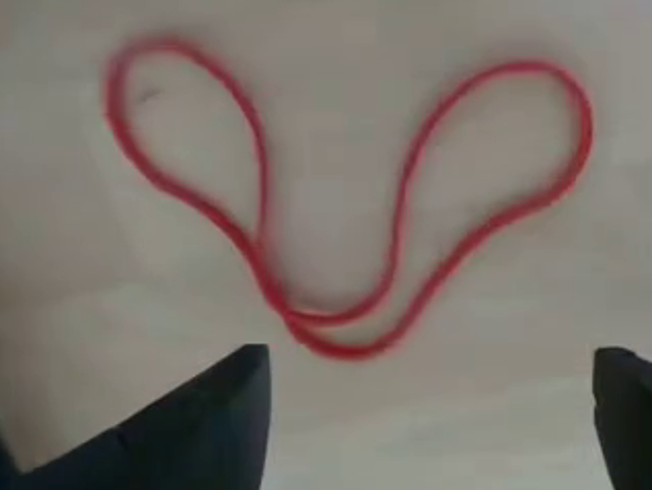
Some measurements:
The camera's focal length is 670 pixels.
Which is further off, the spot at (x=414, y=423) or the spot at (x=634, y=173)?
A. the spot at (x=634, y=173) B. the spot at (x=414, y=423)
B. the spot at (x=414, y=423)
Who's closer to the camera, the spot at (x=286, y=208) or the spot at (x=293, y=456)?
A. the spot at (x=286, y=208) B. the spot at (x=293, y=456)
A. the spot at (x=286, y=208)
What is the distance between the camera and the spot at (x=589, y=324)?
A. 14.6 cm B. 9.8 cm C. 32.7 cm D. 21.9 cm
A. 14.6 cm
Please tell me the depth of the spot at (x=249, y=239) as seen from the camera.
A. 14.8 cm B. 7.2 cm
A. 14.8 cm
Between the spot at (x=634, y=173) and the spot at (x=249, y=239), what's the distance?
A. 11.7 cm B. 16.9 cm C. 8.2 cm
C. 8.2 cm
